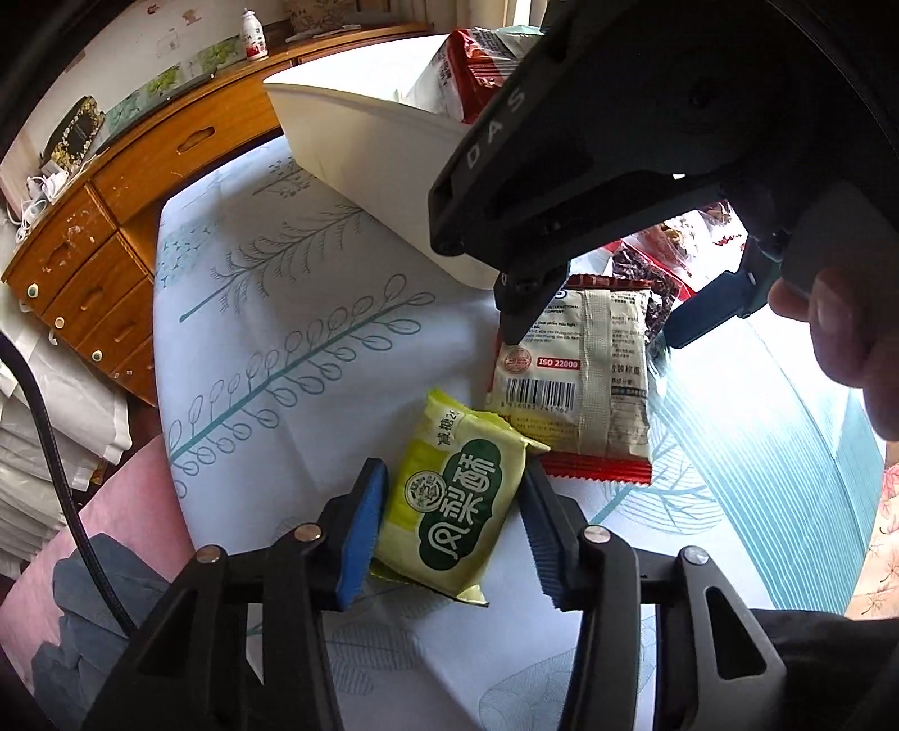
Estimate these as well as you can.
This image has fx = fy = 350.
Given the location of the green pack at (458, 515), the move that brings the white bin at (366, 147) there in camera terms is 4.1 cm to the right, 15.0 cm down and 2.7 cm back.
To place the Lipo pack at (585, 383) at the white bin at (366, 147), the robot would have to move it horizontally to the left in the image.
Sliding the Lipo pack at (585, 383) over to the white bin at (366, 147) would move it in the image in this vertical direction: up.
